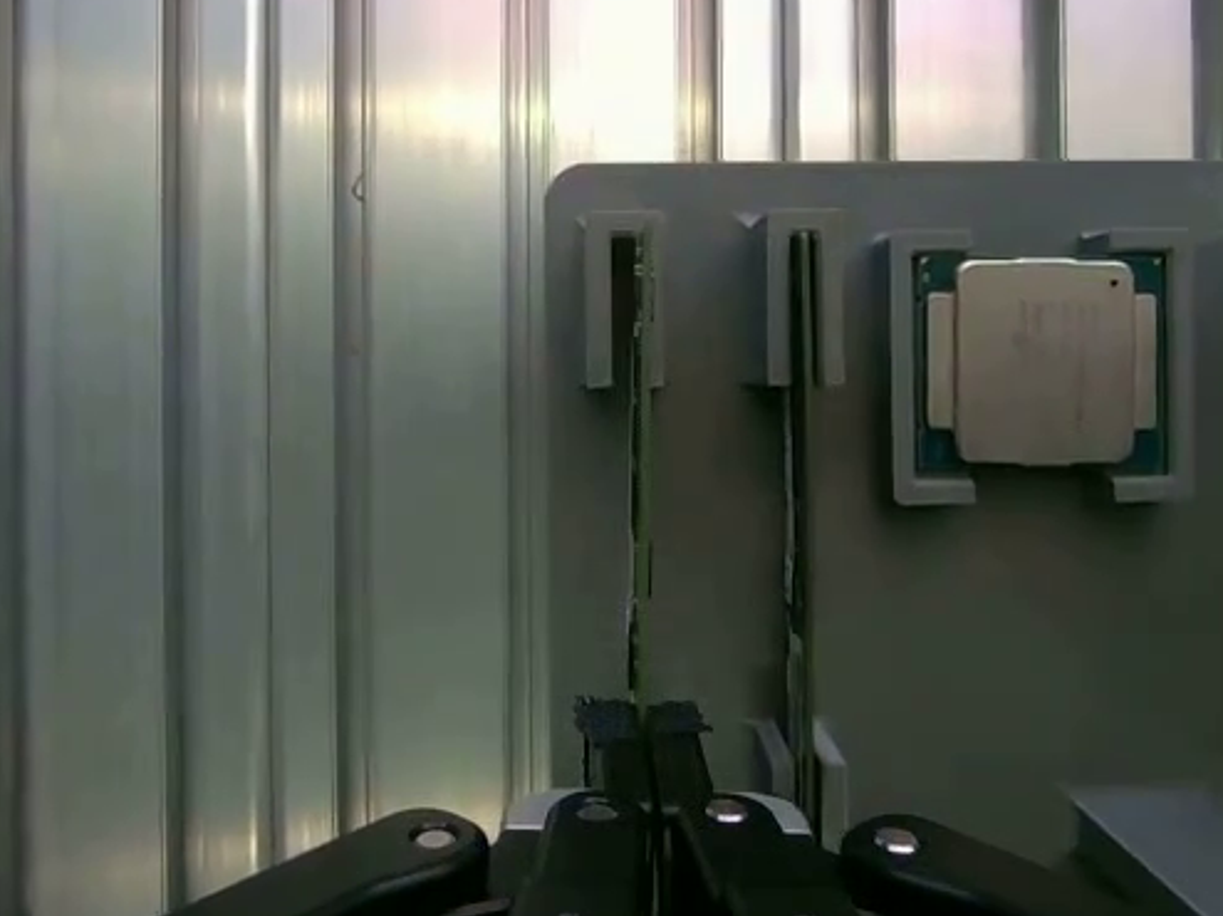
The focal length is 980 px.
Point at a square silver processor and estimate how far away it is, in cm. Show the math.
Position in the image: (1043, 330)
Endpoints: (1045, 261), (1045, 464)
Size in pixels = 464 - 261 = 203 px
Real size ≈ 4.2 cm
Depth = focal length × real size / size in pixels = 980 × 4.2 / 203 = 20.3 cm
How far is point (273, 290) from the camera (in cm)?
22.4
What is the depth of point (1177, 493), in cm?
20.4
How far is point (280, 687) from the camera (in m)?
0.22
